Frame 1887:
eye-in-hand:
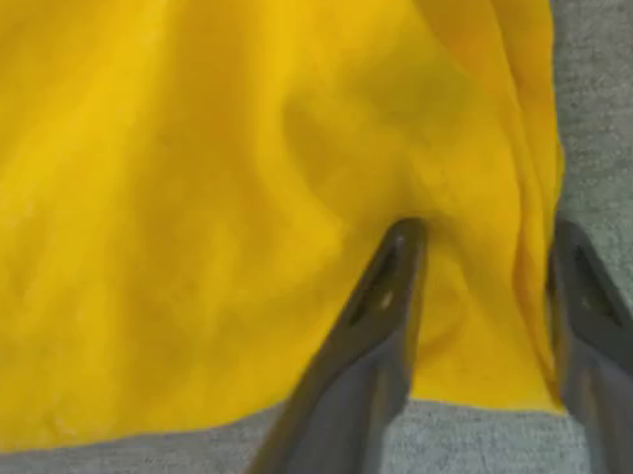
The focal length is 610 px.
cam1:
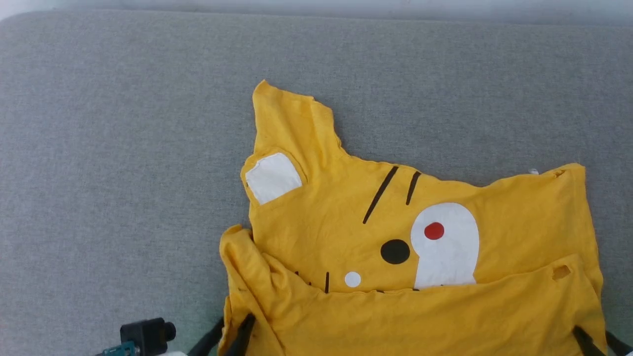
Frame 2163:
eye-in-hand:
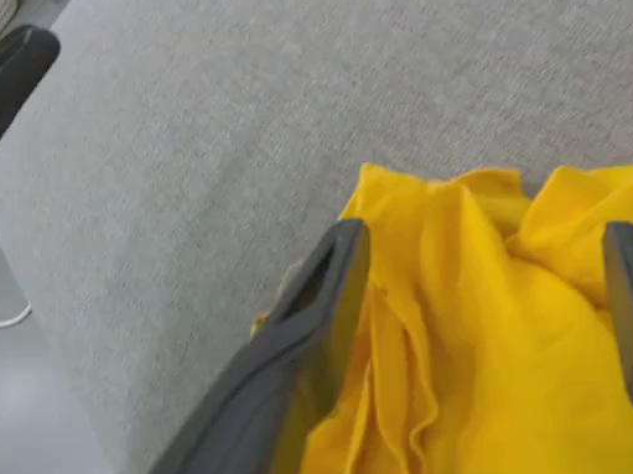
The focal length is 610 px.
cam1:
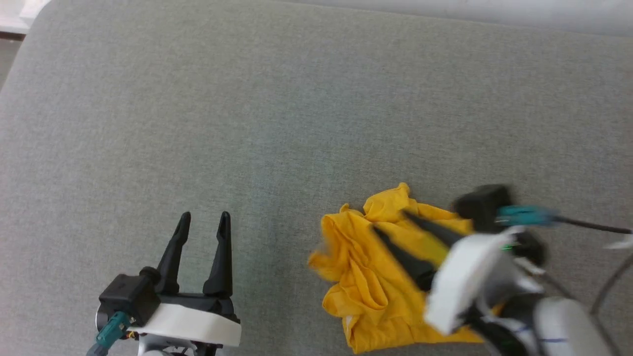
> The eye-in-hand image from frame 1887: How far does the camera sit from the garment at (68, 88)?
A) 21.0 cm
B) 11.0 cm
B
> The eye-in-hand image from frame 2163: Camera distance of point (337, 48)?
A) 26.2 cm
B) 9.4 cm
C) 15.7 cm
A
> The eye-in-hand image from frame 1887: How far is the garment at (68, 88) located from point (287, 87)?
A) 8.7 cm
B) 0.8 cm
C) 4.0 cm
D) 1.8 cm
C
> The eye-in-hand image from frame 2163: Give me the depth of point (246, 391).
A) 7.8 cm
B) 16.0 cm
A
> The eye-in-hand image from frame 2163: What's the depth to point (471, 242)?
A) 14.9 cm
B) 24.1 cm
A
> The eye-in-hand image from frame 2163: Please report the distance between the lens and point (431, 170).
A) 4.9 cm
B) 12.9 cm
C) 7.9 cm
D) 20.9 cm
D
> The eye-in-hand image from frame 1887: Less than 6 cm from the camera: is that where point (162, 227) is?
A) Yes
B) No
B
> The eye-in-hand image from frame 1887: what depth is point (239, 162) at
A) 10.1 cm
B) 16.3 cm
A
